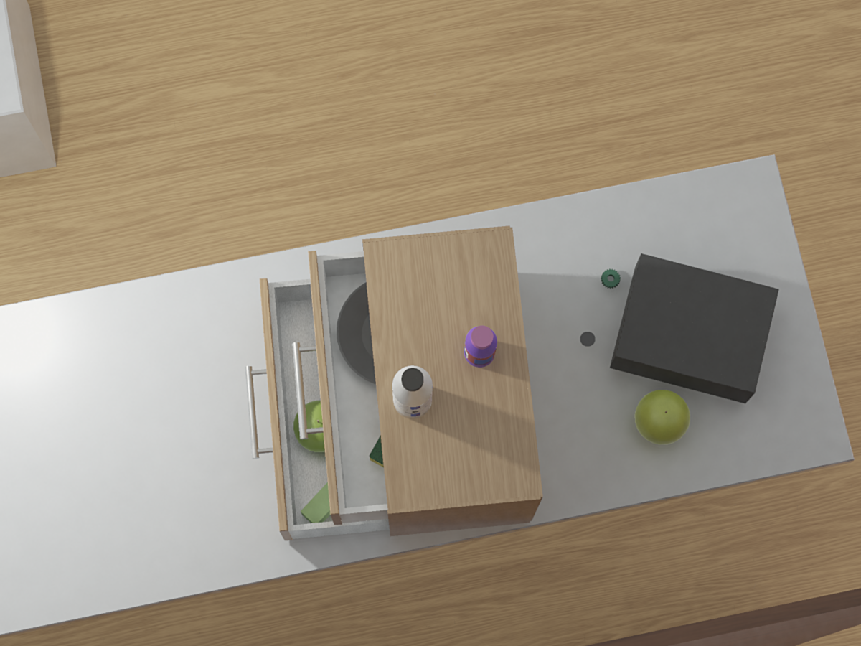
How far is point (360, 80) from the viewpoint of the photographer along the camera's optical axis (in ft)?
12.781

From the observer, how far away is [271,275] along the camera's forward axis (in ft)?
9.587

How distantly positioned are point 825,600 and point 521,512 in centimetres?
58.6

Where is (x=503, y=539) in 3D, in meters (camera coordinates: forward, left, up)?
(3.675, -0.143, -0.425)

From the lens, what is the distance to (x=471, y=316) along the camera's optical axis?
2.645 metres

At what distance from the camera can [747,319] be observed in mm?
2825

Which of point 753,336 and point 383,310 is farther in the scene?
point 753,336

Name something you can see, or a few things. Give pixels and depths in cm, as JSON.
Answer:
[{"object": "bottle", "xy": [412, 392], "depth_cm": 248.9}]

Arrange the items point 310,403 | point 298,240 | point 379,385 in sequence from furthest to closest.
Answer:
point 298,240, point 310,403, point 379,385

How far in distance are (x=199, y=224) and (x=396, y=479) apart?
136.6 cm

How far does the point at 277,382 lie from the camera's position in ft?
9.118

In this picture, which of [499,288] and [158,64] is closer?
[499,288]

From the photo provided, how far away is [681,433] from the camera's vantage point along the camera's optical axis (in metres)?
2.812

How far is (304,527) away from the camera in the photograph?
2.729 metres

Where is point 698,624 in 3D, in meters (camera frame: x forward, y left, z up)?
(2.229, -0.320, -0.360)

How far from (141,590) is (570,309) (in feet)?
2.571

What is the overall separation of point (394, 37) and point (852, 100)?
0.963m

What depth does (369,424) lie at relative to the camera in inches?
107.59
